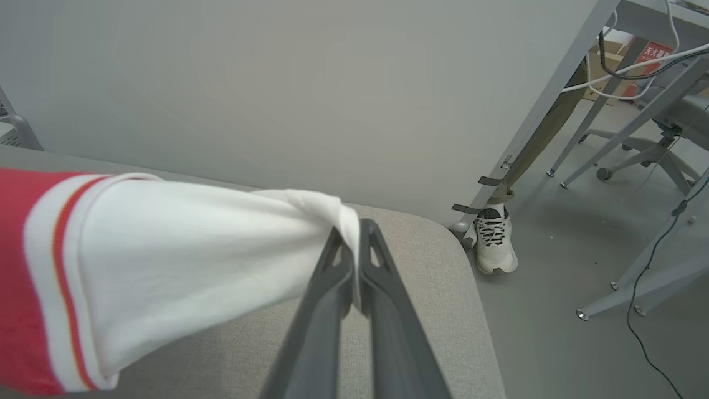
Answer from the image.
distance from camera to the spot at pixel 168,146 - 72.3cm
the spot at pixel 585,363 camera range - 83.6cm
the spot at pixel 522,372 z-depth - 79.5cm
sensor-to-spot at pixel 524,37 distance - 47.3cm
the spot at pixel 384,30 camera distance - 49.3cm
